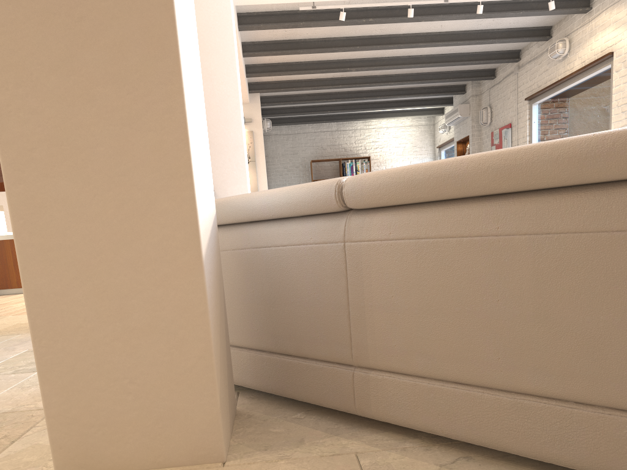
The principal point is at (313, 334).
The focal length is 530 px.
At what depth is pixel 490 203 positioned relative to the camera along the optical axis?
1.19 metres

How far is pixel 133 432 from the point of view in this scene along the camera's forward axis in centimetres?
140

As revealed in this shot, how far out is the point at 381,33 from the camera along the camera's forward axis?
6.86 metres

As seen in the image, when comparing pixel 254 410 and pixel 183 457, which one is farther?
pixel 254 410

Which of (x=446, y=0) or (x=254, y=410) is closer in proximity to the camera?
(x=254, y=410)

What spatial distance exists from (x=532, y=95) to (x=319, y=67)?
3074mm

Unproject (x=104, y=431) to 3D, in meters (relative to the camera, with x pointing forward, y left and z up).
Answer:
(1.39, 0.55, -0.25)

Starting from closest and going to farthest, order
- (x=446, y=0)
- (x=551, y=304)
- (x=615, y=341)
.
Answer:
(x=615, y=341)
(x=551, y=304)
(x=446, y=0)

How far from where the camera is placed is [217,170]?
15.9ft

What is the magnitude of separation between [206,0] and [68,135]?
4.13 m

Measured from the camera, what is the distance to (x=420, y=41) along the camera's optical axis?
6.99 m

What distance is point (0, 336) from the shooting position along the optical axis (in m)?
4.03

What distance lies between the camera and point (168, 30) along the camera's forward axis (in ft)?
4.05

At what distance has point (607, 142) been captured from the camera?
0.98 m

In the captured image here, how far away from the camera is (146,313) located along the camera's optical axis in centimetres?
135

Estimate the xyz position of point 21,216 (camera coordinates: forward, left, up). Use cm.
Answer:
(128, 70, 28)

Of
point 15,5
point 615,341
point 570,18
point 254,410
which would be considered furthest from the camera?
point 570,18

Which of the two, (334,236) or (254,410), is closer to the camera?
(334,236)

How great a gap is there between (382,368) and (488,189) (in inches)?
21.9

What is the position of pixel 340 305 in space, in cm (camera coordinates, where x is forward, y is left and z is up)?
(154, -8, 8)

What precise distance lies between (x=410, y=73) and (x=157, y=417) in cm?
880

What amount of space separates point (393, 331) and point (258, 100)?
828 cm

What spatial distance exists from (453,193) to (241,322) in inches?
37.1
